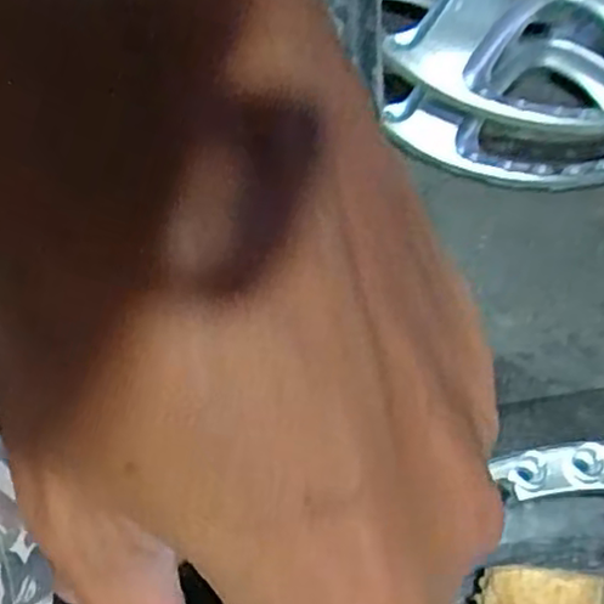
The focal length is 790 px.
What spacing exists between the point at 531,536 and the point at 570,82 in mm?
537

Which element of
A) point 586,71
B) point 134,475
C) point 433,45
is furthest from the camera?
point 586,71

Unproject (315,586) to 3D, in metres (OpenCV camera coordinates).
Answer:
(0.002, 0.039, 0.106)

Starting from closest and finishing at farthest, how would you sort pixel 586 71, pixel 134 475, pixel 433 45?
pixel 134 475 → pixel 433 45 → pixel 586 71

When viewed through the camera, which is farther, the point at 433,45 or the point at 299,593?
the point at 433,45

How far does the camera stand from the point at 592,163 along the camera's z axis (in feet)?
2.720

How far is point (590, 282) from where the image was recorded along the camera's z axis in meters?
0.781

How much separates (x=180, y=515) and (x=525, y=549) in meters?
0.443

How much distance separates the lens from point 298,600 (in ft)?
0.350

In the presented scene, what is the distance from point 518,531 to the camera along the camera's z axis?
496mm

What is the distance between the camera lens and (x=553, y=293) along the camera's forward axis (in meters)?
0.775

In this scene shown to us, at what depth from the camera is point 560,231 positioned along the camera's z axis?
80.6cm

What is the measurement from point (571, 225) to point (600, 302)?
8.4cm

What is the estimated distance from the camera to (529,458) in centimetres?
45.6

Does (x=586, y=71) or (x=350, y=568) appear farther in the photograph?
(x=586, y=71)

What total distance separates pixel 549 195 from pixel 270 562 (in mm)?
772

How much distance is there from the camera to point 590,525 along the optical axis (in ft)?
1.669

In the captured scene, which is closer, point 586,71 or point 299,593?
point 299,593

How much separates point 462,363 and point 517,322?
655mm

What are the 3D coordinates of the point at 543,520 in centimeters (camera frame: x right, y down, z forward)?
(14.8, 13.7, 50.2)

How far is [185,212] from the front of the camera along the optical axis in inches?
3.52

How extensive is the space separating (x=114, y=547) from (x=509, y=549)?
422 millimetres

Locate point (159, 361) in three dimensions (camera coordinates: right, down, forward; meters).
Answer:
(-0.017, 0.007, 0.093)
